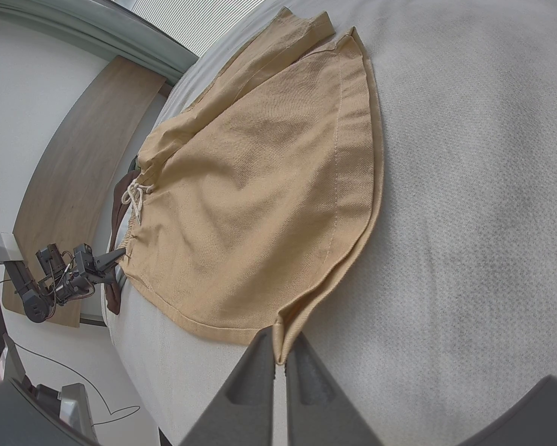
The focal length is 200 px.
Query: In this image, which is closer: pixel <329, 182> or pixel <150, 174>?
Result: pixel <329, 182>
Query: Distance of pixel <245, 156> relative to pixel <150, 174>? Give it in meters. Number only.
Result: 0.262
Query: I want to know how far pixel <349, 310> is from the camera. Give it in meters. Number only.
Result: 0.082
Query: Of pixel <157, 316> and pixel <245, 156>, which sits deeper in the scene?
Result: pixel <157, 316>
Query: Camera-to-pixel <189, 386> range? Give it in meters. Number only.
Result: 0.138
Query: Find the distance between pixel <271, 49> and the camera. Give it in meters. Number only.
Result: 0.168
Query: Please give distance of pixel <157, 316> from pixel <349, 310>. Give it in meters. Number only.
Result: 0.247
